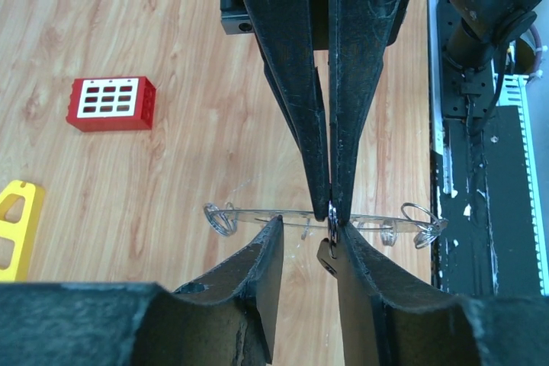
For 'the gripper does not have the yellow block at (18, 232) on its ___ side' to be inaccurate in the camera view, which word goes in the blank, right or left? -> left
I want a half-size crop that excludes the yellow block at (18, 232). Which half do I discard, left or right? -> left
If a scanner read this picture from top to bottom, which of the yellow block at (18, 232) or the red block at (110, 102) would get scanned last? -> the yellow block
